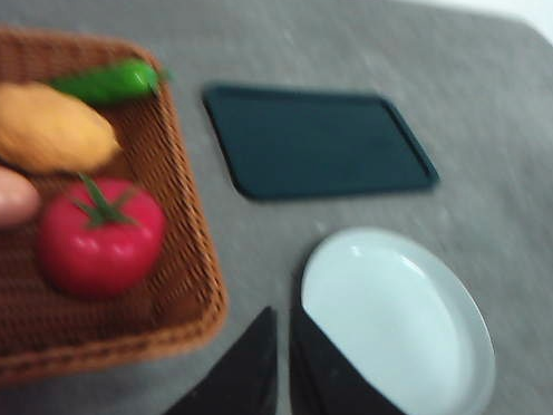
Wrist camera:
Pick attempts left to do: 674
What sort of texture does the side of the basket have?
It has a woven, wicker-like texture.
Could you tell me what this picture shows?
A dark gripper reaches over a grey surface with a brown basket holding a tomato, a green pepper and other produce, next to a dark rectangular tray and an empty white plate.
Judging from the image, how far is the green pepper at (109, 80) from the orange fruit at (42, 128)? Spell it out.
Seventy-nine millimetres.
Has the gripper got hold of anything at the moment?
No, nothing
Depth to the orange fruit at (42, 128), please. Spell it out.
Three hundred sixty-one millimetres.
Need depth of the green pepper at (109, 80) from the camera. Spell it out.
Four hundred seventeen millimetres.
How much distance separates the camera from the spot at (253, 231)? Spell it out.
Four hundred sixty-two millimetres.
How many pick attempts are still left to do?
674 pick attempts
